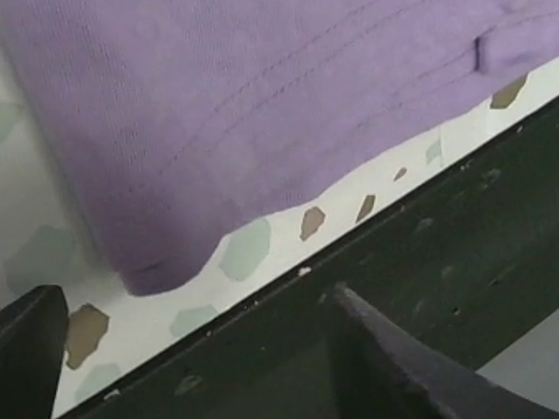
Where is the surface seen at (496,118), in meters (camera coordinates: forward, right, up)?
(0.218, 0.071, 0.030)

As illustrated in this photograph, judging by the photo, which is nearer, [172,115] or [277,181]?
[172,115]

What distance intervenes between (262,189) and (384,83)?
0.045 metres

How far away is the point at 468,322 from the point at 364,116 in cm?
12.0

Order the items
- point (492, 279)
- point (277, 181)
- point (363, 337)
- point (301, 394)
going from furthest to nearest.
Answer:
1. point (492, 279)
2. point (301, 394)
3. point (277, 181)
4. point (363, 337)

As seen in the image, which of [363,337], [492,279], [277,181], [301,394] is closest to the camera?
[363,337]

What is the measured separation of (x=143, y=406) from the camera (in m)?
0.187

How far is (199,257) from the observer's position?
157 mm

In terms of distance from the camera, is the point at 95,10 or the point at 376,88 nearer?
the point at 95,10

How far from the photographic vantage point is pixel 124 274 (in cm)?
15.5

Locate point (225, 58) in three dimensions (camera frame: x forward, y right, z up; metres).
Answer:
(0.148, -0.013, 0.035)

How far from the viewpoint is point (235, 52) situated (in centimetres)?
14.8

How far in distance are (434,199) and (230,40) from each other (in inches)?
3.94

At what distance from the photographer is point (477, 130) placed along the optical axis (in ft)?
0.705

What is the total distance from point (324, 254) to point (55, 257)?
8.6 centimetres

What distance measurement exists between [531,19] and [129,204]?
123mm

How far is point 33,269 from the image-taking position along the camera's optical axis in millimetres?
147

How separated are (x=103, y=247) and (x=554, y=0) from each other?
0.139 metres

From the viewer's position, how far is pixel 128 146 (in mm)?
142

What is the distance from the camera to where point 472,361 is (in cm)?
28.0

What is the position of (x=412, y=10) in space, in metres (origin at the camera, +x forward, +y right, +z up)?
(0.171, 0.035, 0.052)

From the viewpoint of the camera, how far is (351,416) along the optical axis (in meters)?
0.122
